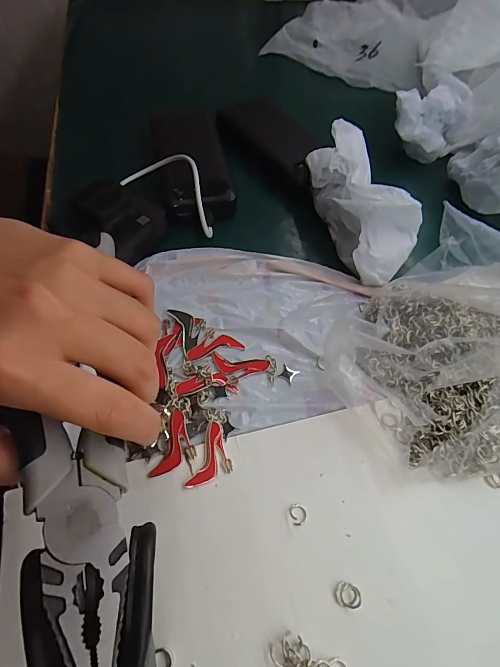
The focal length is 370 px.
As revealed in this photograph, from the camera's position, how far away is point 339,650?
214 mm

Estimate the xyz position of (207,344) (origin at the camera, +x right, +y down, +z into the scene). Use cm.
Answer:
(-3.5, 0.9, 30.7)

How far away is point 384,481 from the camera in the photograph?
260 millimetres

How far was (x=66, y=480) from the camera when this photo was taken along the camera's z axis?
0.142 m

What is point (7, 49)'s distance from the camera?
66.5 cm

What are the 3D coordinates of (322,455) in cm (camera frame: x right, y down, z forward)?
(5.2, 8.8, 26.7)

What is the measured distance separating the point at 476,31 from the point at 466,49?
0.069 ft

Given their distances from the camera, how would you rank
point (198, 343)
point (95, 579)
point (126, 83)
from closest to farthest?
1. point (95, 579)
2. point (198, 343)
3. point (126, 83)

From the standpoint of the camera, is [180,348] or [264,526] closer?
[264,526]

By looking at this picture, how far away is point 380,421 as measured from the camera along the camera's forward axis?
0.281 m

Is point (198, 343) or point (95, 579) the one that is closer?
point (95, 579)

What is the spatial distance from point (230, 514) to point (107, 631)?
0.410ft

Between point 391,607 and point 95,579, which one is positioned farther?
point 391,607

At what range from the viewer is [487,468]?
0.846 feet

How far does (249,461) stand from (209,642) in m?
0.102

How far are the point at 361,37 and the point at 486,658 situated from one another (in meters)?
0.676

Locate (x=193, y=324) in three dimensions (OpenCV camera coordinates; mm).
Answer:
(-48, -8, 313)

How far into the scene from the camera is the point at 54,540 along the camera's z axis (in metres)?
0.132

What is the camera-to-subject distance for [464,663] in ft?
0.697

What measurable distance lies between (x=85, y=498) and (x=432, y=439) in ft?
0.754

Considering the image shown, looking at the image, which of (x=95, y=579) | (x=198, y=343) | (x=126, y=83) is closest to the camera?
(x=95, y=579)

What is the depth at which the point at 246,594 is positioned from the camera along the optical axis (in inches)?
8.83

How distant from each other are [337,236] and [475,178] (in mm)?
153
